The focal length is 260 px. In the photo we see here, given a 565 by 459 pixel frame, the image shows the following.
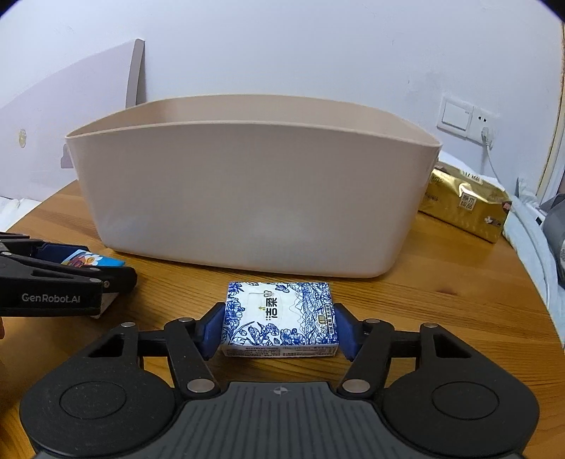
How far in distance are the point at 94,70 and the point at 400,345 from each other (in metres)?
0.931

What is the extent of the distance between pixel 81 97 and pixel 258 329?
906 millimetres

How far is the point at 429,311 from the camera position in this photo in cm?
18.3

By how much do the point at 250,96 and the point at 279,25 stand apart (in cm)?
35.7

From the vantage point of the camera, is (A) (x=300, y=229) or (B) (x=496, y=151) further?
(B) (x=496, y=151)

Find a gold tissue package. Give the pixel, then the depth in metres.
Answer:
[465,204], 0.265 metres

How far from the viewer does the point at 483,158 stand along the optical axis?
499 millimetres

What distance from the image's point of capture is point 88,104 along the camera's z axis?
54.9cm

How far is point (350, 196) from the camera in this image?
5.81 inches

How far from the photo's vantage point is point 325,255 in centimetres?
18.1

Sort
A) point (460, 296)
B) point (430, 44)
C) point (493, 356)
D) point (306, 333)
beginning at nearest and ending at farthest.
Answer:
1. point (306, 333)
2. point (493, 356)
3. point (460, 296)
4. point (430, 44)

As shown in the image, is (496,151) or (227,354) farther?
(496,151)

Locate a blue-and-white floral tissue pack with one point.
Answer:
(278, 317)

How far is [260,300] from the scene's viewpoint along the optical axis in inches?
5.34

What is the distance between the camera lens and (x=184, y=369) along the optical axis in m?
0.063

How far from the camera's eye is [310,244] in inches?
6.85

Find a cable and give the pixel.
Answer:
(487, 134)

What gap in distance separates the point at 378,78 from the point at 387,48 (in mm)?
80

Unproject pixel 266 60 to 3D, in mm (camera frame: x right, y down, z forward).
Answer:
(-35, -437, 501)

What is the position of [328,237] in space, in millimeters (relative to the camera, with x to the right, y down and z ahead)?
(30, -7, 170)
